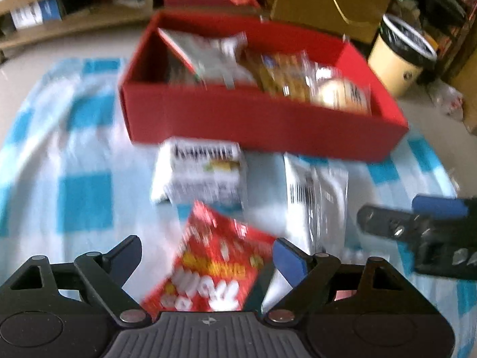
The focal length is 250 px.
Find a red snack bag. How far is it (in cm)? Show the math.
Location: (219, 262)
Edges: (176, 257), (247, 295)
Apparent size = √((247 - 176)² + (295 - 257)²) = 81 px
Real size ≈ 5.7 cm
Distance = focal length · real size / apparent size = 250 · 5.7 / 81 = 17.6 cm
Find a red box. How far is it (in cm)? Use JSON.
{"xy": [159, 111], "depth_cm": 19.7}
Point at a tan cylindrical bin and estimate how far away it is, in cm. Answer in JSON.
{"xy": [401, 53], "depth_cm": 59.0}
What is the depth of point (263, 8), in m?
0.693
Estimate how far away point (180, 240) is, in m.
0.197
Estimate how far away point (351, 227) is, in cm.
21.6
